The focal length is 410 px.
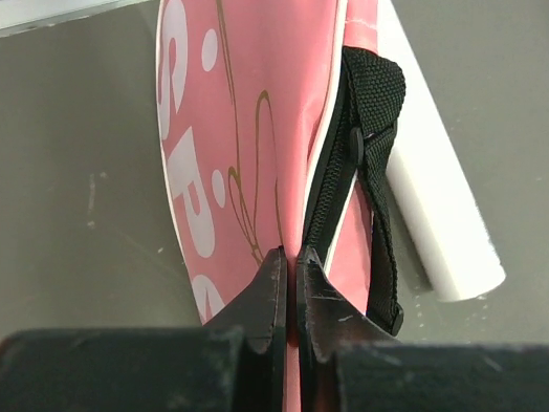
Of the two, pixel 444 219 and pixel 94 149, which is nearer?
pixel 94 149

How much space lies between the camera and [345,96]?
0.448 ft

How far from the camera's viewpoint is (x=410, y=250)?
401mm

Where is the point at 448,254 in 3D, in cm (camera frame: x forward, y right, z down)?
(35.5, 15.4, 4.3)

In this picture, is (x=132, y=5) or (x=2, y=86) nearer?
(x=2, y=86)

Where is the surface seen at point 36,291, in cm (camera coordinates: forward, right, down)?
(29.3, -16.8, 6.1)

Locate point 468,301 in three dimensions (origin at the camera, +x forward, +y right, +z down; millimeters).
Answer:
(418, 204, 100)

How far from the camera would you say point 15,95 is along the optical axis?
0.997 feet

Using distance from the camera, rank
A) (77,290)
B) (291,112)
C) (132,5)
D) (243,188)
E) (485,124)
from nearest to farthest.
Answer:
1. (291,112)
2. (243,188)
3. (77,290)
4. (132,5)
5. (485,124)

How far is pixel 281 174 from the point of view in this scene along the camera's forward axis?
0.14 metres

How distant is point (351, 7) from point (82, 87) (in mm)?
256

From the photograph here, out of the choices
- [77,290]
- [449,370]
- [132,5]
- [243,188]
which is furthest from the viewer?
[132,5]

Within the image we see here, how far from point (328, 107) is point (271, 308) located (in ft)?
0.23

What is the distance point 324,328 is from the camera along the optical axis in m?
0.08

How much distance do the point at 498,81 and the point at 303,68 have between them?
43.6cm

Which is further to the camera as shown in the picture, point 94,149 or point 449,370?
point 94,149

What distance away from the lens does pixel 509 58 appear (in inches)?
18.97

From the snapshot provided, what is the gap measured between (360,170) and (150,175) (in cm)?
22.6

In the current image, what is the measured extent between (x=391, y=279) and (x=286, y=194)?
0.06 meters

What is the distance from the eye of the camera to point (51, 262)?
29.9 cm

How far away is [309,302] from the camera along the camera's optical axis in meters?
0.09

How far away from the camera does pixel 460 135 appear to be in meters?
0.44

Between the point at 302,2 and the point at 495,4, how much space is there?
475mm
